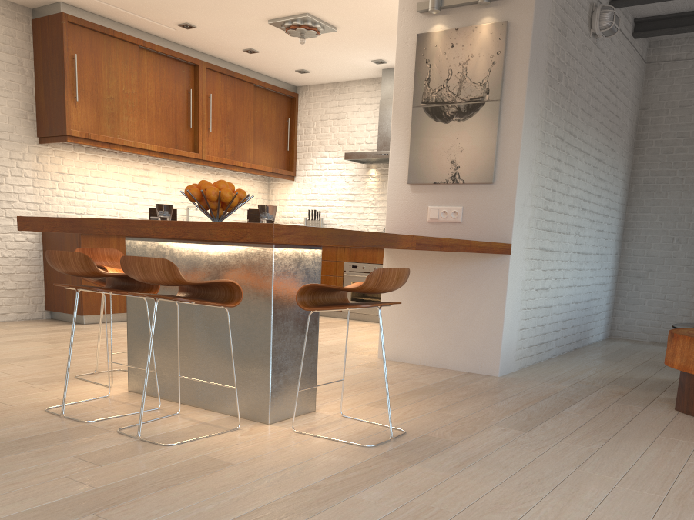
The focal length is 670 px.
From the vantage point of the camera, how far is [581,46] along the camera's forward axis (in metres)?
5.49

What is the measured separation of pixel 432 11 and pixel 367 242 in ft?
8.04

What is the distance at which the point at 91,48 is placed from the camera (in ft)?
21.7

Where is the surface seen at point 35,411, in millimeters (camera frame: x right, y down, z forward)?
(-1491, 719, 3133)

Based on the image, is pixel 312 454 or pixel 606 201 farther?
pixel 606 201

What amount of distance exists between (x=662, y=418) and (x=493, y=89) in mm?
2385

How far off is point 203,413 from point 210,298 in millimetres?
628

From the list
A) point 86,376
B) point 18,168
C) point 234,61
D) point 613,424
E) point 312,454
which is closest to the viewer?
point 312,454

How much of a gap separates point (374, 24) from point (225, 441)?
15.6 ft

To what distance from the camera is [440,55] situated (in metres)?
4.94

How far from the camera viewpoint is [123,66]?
6.90 m

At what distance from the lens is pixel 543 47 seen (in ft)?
15.8

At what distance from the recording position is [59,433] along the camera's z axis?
2.80 m

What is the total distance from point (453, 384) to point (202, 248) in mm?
1908

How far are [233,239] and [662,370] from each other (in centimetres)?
406

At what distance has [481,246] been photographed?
13.8 ft

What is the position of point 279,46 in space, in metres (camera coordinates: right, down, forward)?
(-0.69, -2.13, 7.38)

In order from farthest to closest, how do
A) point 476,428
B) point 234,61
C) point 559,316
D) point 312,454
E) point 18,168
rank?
point 234,61 → point 18,168 → point 559,316 → point 476,428 → point 312,454

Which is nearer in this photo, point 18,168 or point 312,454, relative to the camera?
point 312,454

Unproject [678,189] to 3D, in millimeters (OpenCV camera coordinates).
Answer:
(3387, -699, 7136)

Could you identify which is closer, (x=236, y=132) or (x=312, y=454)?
(x=312, y=454)

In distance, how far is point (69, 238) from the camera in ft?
20.9

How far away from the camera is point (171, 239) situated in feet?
11.3
